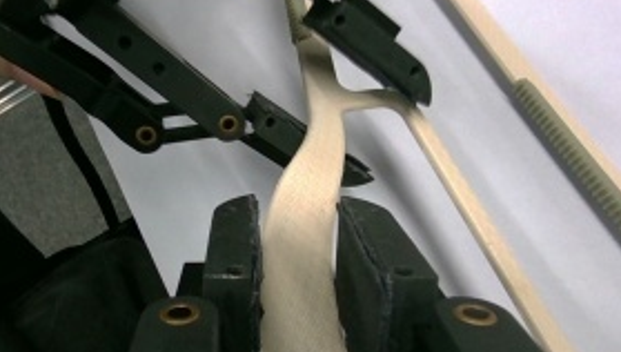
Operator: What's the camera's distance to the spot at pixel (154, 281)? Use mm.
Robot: 286
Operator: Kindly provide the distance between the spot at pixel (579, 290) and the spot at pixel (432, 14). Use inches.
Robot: 4.7
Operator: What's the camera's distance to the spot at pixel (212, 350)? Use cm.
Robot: 5.8
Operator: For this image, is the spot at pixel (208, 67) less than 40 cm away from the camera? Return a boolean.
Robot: true
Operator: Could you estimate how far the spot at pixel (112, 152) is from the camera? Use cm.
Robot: 19.7
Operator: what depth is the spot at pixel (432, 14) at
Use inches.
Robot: 8.1
